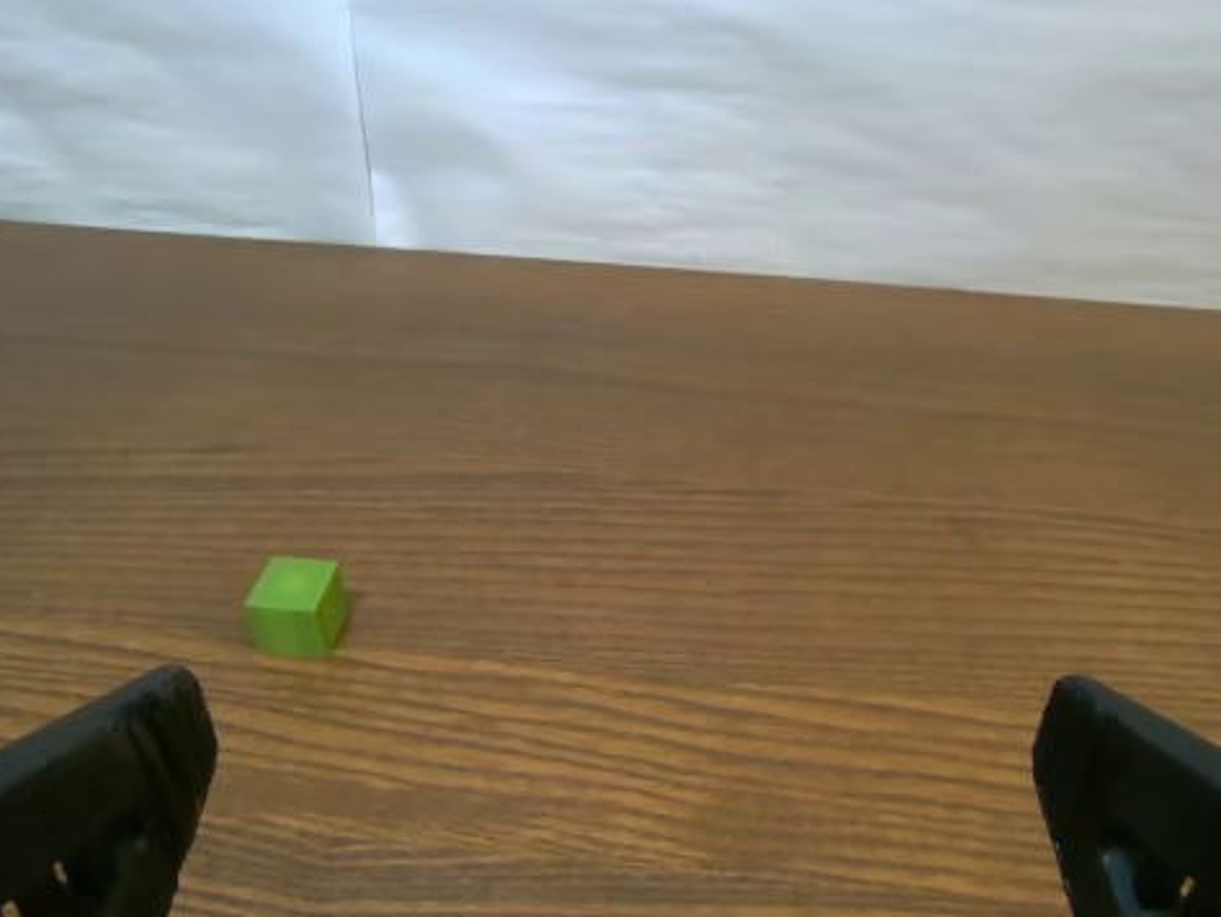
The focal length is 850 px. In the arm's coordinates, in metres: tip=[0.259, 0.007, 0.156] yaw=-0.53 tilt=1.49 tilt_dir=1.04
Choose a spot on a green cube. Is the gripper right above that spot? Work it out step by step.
Green cube: at (300, 598)
Where the gripper would land: below the picture
Gap right in the picture ≈ -0.117 m
Gap up in the picture ≈ 0.164 m
Picture right, in the arm's axes = (cos(yaw), sin(yaw)) = (cos(-0.53), sin(-0.53)) = (0.863, -0.506)
Picture up, in the arm's axes = (-sin(yaw), cos(yaw)) = (0.506, 0.863)
Move = gap right × picture right + gap up × picture up = -0.117 × (0.863, -0.506) + 0.164 × (0.506, 0.863) = (-0.018, 0.201) m
Goal = tip + move = (0.259, 0.007) + (-0.018, 0.201) = (0.241, 0.208) m
Length of the move = √((-0.018)² + 0.201²) = 0.202 m
Lined up (within 0.02 m)? 0.202 ≥ 0.02, so no
